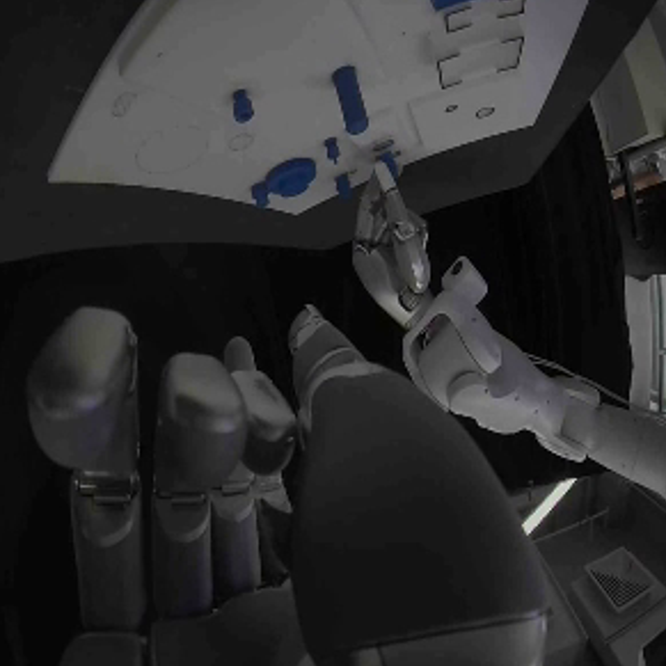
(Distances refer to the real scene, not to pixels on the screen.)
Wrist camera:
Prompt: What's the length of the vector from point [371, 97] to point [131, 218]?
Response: around 10.7 inches

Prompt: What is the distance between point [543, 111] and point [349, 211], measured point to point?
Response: around 15.0 inches

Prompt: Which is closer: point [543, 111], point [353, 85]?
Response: point [353, 85]

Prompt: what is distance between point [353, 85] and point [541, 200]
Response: around 61.1 inches

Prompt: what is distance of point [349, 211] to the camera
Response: around 24.2 inches

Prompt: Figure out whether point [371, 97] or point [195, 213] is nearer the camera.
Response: point [371, 97]

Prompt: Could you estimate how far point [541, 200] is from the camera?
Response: around 51.3 inches

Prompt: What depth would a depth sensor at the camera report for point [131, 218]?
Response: around 11.8 inches

